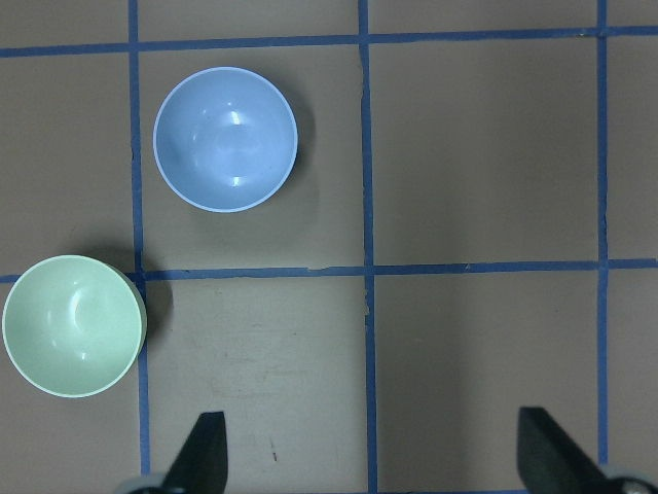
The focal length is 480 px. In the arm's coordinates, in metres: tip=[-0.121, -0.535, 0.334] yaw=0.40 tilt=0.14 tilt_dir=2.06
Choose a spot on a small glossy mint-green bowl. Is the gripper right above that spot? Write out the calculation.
Small glossy mint-green bowl: at (74, 316)
Where the gripper would land: (351, 313)
Offset right in the image ≈ -0.290 m
Offset up in the image ≈ 0.003 m
Image right, in the arm's axes = (cos(yaw), sin(yaw)) = (cos(0.40), sin(0.40)) = (0.921, 0.389)
Image up, in the arm's axes = (-sin(yaw), cos(yaw)) = (-0.389, 0.921)
Move = offset right × image right + offset up × image up = -0.290 × (0.921, 0.389) + 0.003 × (-0.389, 0.921) = (-0.268, -0.110) m
New position = tip + move = (-0.121, -0.535) + (-0.268, -0.110) = (-0.389, -0.645) m
Distance to move = √((-0.268)² + (-0.110)²) = 0.290 m
Lined up (within 0.02 m)? 0.290 ≥ 0.02, so no
